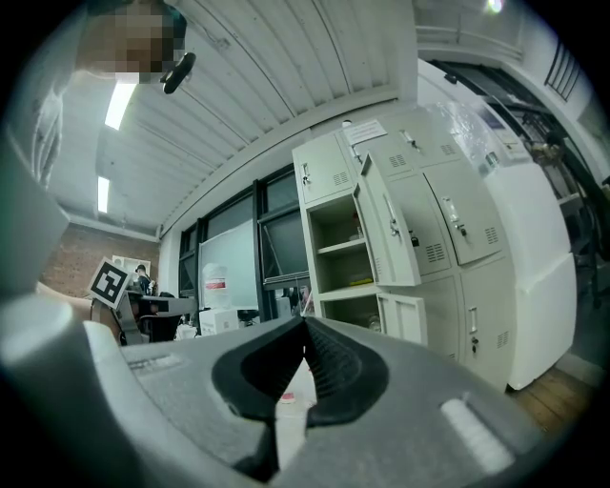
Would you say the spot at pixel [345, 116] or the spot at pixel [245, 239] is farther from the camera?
spot at pixel [245, 239]
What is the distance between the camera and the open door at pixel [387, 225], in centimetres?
40.2
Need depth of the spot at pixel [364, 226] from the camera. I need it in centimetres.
58.7
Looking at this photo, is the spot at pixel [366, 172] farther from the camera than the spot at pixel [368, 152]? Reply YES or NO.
YES.
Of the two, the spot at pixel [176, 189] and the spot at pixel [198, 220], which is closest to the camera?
spot at pixel [176, 189]
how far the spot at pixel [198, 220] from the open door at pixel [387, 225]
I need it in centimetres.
345.0
